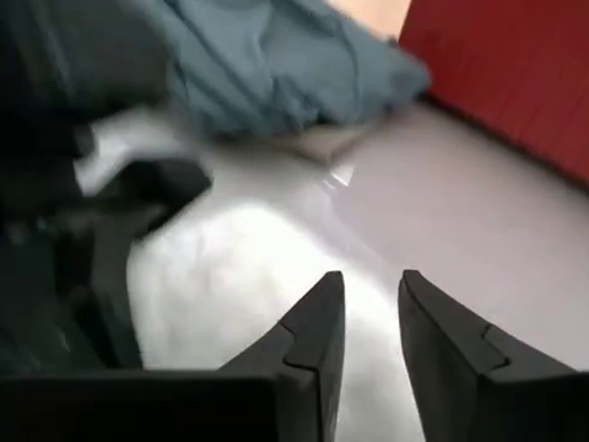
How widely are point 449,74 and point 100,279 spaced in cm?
45.8

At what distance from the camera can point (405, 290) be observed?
3.87 inches

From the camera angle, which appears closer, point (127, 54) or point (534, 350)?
point (534, 350)

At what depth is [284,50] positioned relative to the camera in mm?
353

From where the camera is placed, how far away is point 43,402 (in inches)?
1.47

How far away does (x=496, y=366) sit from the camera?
56 millimetres

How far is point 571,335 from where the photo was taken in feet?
0.794

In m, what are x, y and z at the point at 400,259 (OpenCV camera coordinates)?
(0.075, 0.027, 0.272)

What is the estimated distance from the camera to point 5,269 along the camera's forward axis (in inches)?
5.12

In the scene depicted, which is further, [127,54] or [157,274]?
[157,274]

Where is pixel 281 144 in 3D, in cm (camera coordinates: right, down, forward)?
(-1.0, -6.6, 34.4)

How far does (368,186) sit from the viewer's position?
0.339m

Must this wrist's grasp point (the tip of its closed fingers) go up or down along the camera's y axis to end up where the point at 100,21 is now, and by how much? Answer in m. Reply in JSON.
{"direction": "up", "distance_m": 0.078}

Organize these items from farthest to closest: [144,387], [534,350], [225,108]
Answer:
1. [225,108]
2. [534,350]
3. [144,387]

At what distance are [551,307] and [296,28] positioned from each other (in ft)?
1.067

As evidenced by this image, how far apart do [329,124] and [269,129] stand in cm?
8.0

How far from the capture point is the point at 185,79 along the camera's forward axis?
12.46 inches

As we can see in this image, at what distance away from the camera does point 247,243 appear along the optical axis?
24.6 centimetres

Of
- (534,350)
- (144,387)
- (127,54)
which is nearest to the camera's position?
(144,387)

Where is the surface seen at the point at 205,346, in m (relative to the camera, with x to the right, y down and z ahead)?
(-0.041, 0.059, 0.189)

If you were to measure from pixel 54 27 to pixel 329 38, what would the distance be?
308mm

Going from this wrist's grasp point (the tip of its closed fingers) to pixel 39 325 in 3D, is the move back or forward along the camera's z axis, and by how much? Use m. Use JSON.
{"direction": "forward", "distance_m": 0.030}

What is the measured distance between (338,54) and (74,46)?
29.9 cm

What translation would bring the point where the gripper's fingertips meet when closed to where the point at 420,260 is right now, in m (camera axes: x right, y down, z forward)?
(0.069, 0.010, 0.168)

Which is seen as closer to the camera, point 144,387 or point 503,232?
point 144,387

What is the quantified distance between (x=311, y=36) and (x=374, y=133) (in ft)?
0.386

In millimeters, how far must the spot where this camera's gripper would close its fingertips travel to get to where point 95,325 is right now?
101
